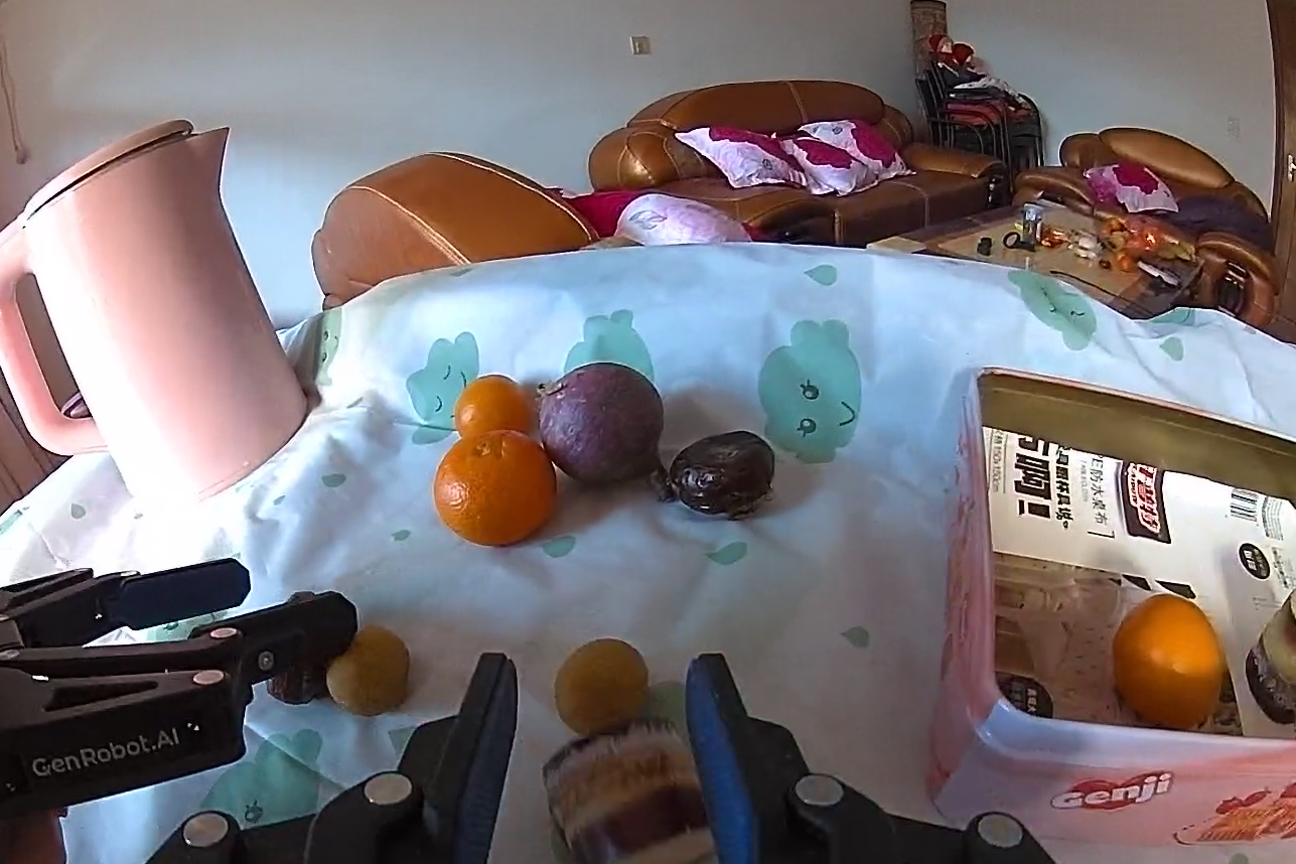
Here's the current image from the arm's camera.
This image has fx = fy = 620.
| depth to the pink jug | 28.3 cm |
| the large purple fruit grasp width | 4.7 cm |
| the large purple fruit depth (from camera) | 22.1 cm |
